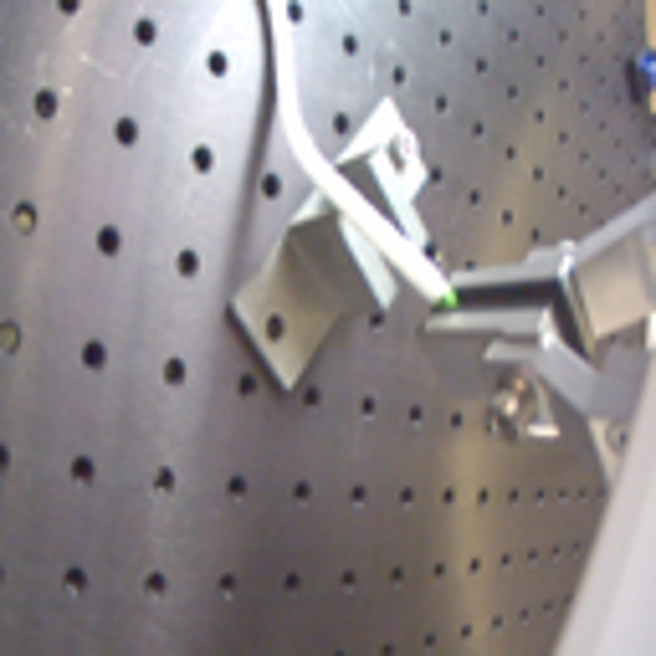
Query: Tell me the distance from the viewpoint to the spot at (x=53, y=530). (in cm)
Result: 13.4 centimeters
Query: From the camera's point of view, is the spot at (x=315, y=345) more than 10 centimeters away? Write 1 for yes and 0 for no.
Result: 1
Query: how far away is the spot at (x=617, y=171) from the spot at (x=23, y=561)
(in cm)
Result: 35.8 centimeters
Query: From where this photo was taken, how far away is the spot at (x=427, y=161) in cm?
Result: 21.4 centimeters
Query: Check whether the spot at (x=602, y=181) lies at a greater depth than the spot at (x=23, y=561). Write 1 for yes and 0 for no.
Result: 1
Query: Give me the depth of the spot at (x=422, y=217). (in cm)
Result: 21.2 centimeters
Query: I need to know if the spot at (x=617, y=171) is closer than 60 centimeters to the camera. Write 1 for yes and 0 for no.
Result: 1
